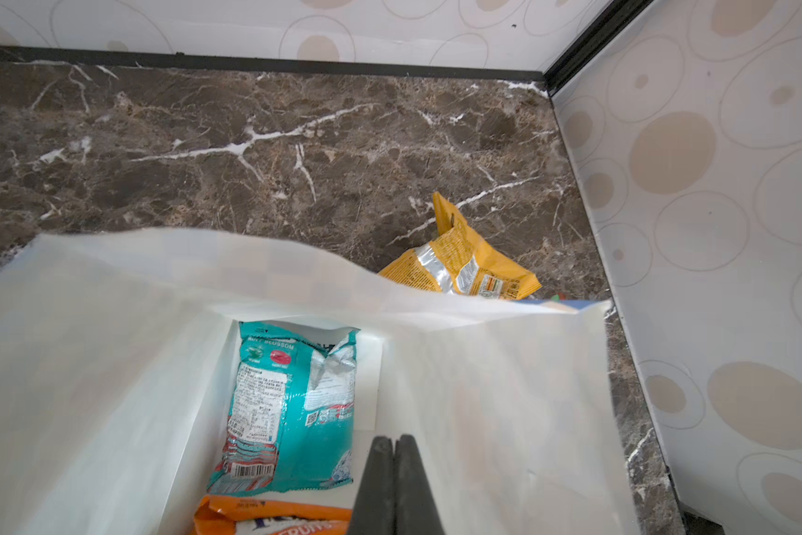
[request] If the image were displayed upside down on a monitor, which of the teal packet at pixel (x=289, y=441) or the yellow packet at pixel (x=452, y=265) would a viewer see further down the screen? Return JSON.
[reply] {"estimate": "the yellow packet"}
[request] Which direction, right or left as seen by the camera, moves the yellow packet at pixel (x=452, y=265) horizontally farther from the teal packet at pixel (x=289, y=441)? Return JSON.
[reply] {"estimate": "right"}
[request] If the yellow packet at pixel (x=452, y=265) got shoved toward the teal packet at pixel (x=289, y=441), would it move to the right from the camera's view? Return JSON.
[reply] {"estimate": "no"}
